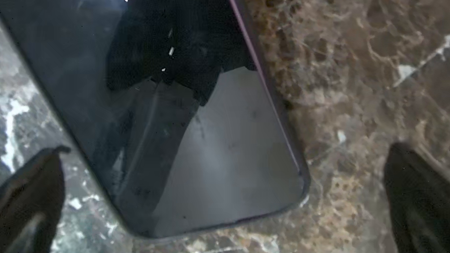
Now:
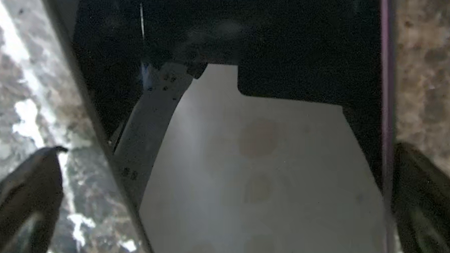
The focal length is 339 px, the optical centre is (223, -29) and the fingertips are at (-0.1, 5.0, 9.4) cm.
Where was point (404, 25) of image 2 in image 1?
out of view
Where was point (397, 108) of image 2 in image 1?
[257, 49]
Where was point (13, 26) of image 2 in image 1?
out of view
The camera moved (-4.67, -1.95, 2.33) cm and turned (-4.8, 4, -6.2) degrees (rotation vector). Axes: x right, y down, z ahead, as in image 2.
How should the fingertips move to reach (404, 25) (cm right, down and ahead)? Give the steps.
Same point in image 1: out of view, so can't triangulate
Estimated depth ≈ 8.5 cm
Right of the camera = (x − centre x) × depth / focal length = (404 − 223) × 8.5 / 339 = 4.5 cm
Down from the camera = (y − centre y) × depth / focal length = (25 − (-29)) × 8.5 / 339 = 1.4 cm
Offset = (right, down, depth) − fingertips = (4.5, 1.4, 8.5) − (-0.1, 5.0, 9.4) = (4.6, -3.6, -0.9) cm
Between the fingers? no
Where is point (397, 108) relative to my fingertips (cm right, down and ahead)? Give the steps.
Same point in image 1: (257, 49)
Lens distortion: small
With the camera's turn undone = (257, 49) rotated by (4.8, -4, 6.2) degrees = (226, 21)
Parallax in x = 226 − 397 = -171 px
Pixels from centre = 226 − 223 = 3 px
Depth = (focal length × move right − pixels from centre × move ahead) / parallax = (339 × (-4.67) − 3 × 2.33) / (-171) = (-1583.13 − 6.99) / (-171) = -1590.12 / (-171) = 9.3 cm
Right of the camera ≈ 4.8 cm
Down from the camera ≈ 3.5 cm
Offset = (right, down, depth) − fingertips = (4.8, 3.5, 9.3) − (-0.1, 5.0, 9.4) = (4.9, -1.5, -0.1) cm
Between the fingers? maybe
